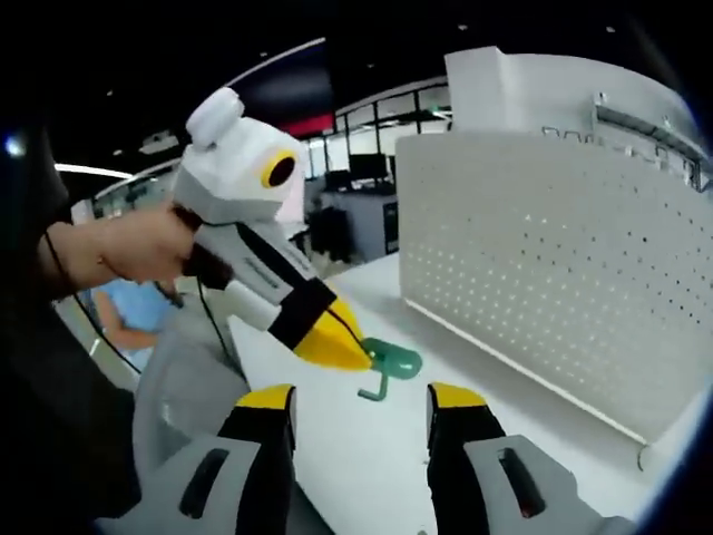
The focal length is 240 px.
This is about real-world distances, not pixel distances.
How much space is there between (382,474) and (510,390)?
0.789 ft

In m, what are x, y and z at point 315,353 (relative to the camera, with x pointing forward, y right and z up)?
(0.131, -0.026, -0.045)

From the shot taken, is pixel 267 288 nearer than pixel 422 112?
Yes

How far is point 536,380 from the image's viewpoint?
0.973ft

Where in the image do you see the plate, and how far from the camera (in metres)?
(557, 279), 0.243 metres

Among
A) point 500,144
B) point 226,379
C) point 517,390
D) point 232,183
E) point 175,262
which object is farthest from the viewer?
point 226,379

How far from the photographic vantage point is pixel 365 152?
4580 mm

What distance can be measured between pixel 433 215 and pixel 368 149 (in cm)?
482.7

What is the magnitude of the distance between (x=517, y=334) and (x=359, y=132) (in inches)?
206.68

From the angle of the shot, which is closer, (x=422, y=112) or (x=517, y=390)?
(x=517, y=390)

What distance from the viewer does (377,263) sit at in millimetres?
771

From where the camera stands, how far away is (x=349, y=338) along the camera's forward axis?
0.456 feet

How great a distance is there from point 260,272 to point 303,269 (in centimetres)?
4.2

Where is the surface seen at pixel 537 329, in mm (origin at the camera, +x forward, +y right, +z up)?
(288, 277, -84)

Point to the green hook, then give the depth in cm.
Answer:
(391,361), 13.6 cm

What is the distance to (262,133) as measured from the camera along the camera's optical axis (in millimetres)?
107

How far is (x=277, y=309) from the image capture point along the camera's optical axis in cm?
11.7

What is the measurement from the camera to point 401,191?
1.482 ft

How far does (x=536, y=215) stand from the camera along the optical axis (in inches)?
9.70
